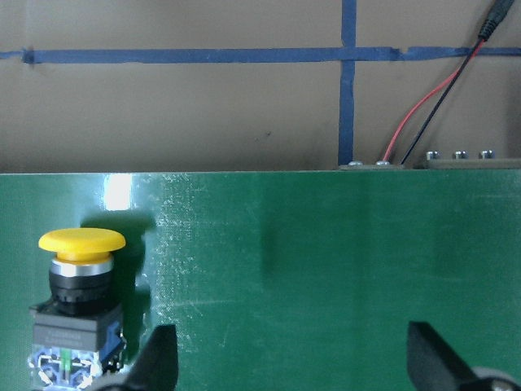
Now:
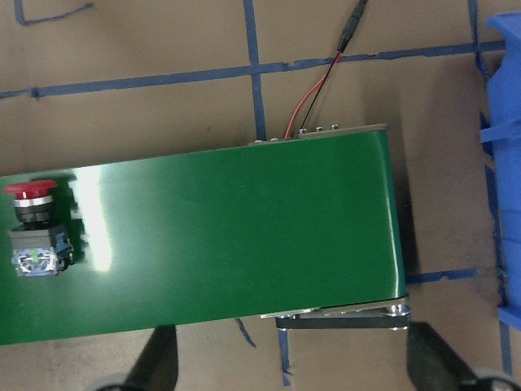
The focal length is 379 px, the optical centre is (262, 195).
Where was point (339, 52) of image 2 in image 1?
[482, 40]
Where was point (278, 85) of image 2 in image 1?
[379, 81]
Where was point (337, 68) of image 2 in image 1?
[473, 65]
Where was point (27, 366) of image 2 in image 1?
out of view
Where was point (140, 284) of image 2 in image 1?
hidden
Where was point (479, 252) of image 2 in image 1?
out of view
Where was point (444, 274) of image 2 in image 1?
out of view
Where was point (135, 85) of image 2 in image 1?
[170, 60]
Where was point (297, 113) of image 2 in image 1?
[404, 125]
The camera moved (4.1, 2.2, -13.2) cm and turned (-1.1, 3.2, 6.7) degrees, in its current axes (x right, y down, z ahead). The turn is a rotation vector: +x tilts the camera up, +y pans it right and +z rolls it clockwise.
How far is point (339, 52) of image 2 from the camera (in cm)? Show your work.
Same point in image 1: (482, 40)
Lens distortion: small
With the camera's turn undone = (482, 40) rotated by (1.1, -3.2, -6.7) degrees = (437, 13)
Disparity in x = 437 - 339 = 98 px
Pixels from centre = 437 - 262 = 175 px
Depth = (focal length * move right - pixels from centre * move ahead) / disparity = (379 * 4.1 - 175 * (-13.2)) / 98 = (1553.9 - (-2310)) / 98 = 3863.9 / 98 = 39.4 cm
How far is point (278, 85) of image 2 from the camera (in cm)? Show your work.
Same point in image 1: (379, 81)
Lens distortion: small
With the camera's turn undone = (379, 81) rotated by (1.1, -3.2, -6.7) degrees = (343, 63)
Disparity in x = 343 - 278 = 65 px
Pixels from centre = 343 - 262 = 81 px
Depth = (focal length * move right - pixels from centre * move ahead) / disparity = (379 * 4.1 - 81 * (-13.2)) / 65 = (1553.9 - (-1069.2)) / 65 = 2623.1 / 65 = 40.4 cm
